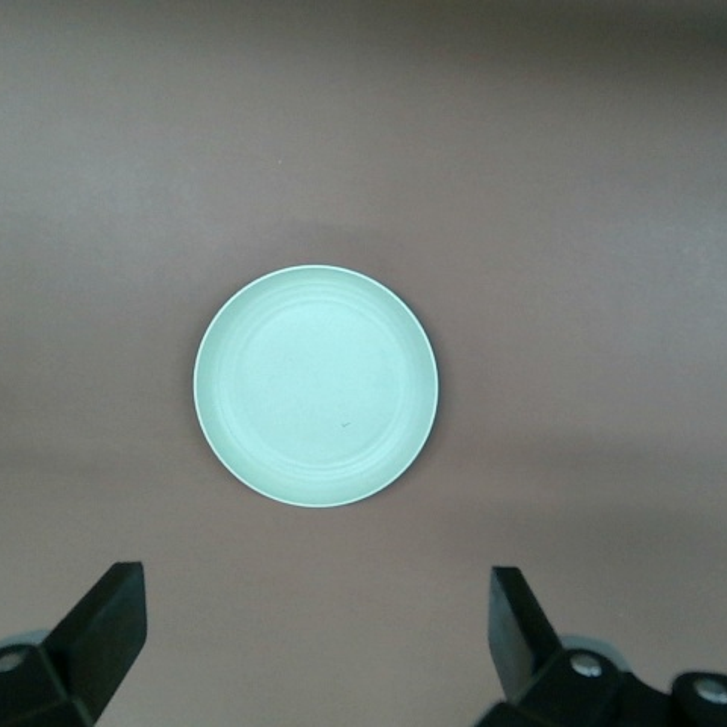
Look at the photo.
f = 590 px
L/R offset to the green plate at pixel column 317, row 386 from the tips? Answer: 2.7 centimetres left.
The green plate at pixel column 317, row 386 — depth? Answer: 55.9 centimetres.
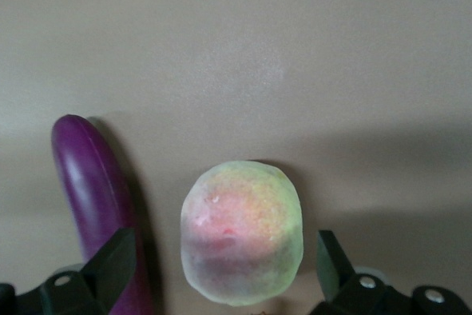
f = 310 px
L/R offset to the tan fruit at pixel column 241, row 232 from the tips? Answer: 0.7 centimetres right.
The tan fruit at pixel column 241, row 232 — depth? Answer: 15.3 centimetres.
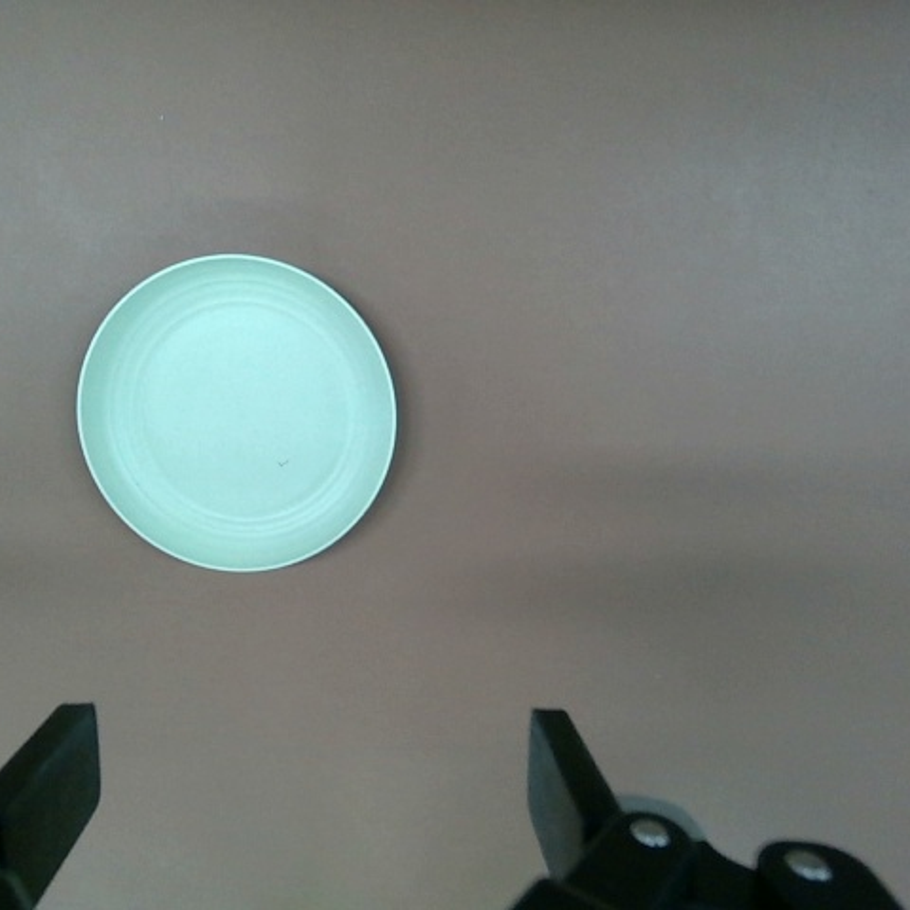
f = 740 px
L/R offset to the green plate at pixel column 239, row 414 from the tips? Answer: 8.0 centimetres left.
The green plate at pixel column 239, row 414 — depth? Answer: 53.5 centimetres.
